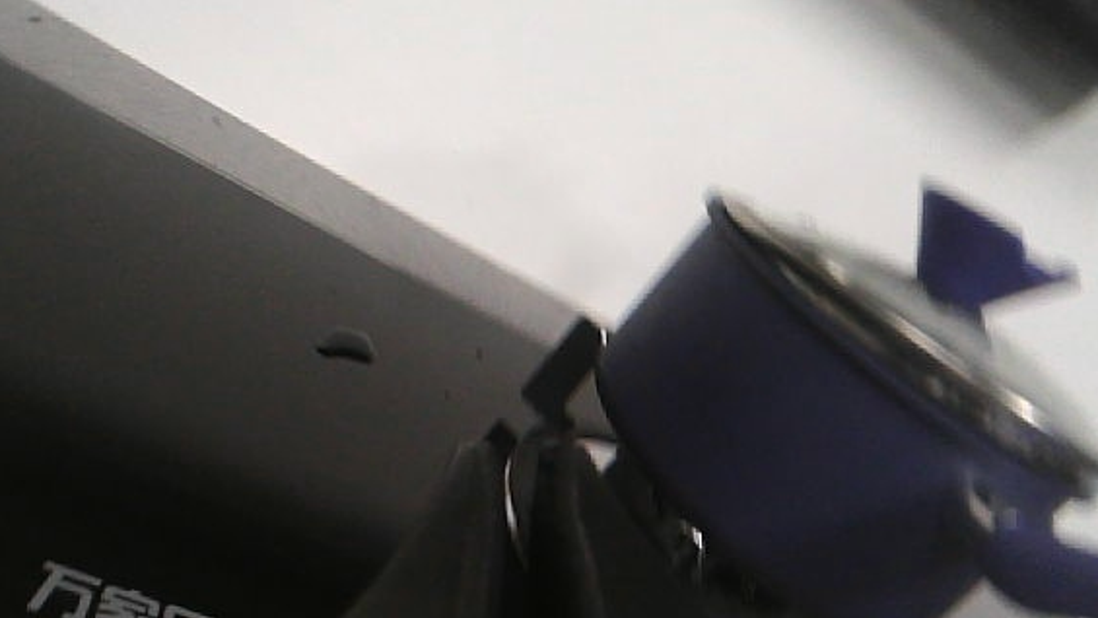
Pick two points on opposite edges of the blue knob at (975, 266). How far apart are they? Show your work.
Actual size: about 3.3 cm
Edges: (951, 306), (1002, 223)
Size in pixels = sqrt((1002 - 951)^2 + (306 - 223)^2) = 97 px
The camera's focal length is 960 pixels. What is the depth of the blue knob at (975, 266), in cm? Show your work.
Depth = focal length * actual size / size in pixels = 960 * 3.3 / 97 = 32.7 cm
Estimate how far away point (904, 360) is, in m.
0.285
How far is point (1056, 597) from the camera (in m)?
0.276
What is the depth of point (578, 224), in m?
0.616
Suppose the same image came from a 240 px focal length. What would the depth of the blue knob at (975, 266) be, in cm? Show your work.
Depth = focal length * actual size / size in pixels = 240 * 3.3 / 97 = 8.2 cm
